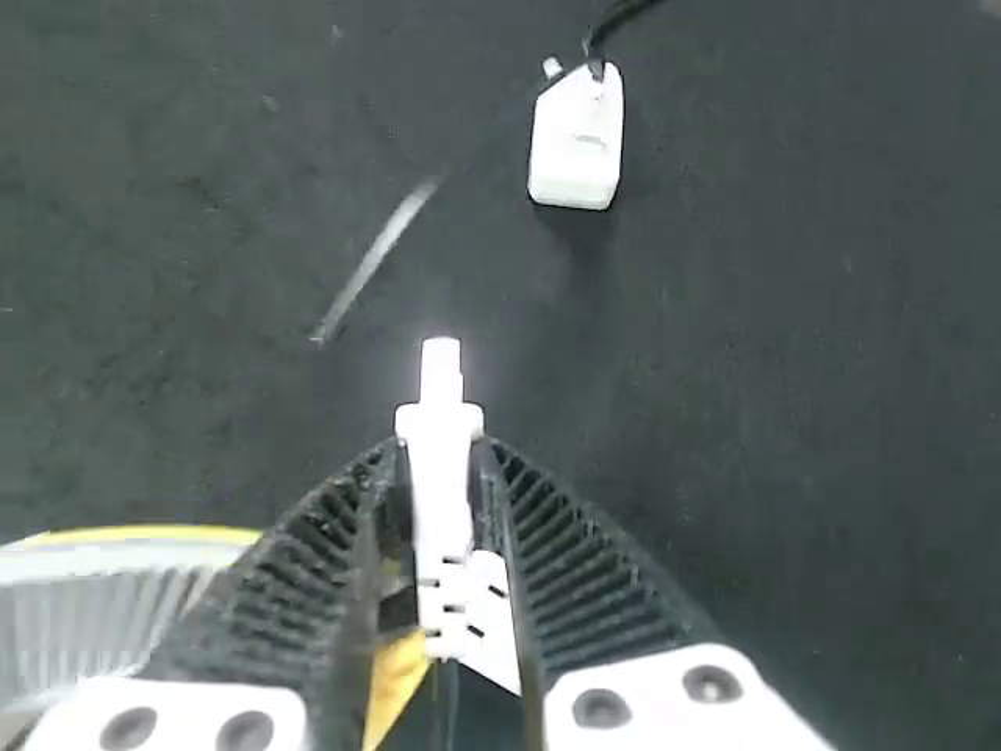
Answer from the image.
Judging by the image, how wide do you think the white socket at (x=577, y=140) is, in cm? 3.0
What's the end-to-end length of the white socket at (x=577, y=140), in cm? 4.8
